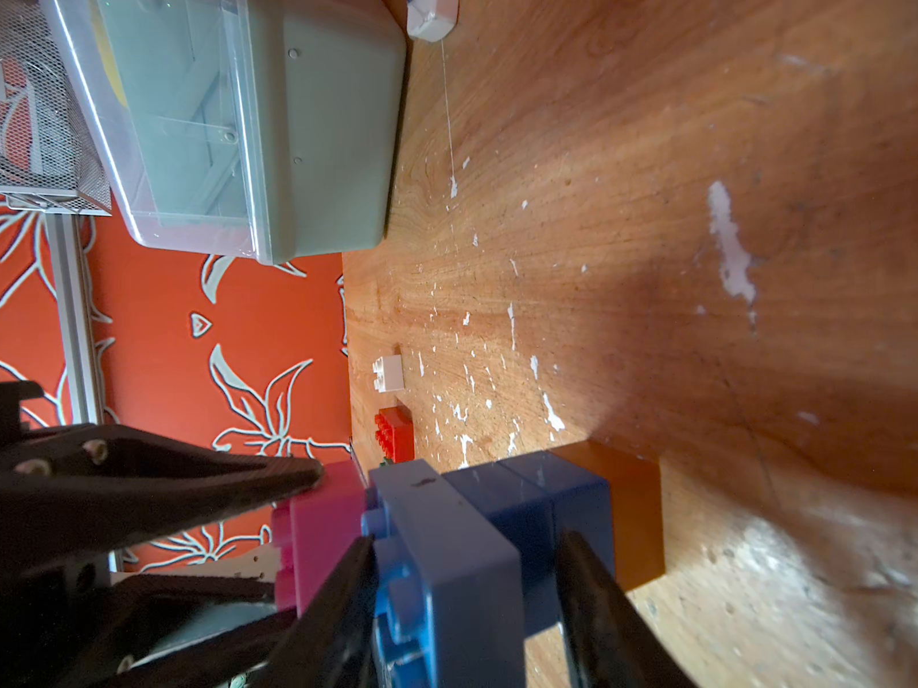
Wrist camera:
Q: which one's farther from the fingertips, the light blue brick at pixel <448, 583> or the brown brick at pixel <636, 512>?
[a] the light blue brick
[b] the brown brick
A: b
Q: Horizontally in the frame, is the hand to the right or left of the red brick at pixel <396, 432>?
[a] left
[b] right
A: b
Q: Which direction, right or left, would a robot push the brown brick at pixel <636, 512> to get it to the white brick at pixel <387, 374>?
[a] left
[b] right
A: a
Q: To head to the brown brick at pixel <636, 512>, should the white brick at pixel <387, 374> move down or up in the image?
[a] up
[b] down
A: b
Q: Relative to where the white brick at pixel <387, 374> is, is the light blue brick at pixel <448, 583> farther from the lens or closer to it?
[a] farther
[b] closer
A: b
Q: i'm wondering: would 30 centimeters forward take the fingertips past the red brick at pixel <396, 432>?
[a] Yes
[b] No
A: a
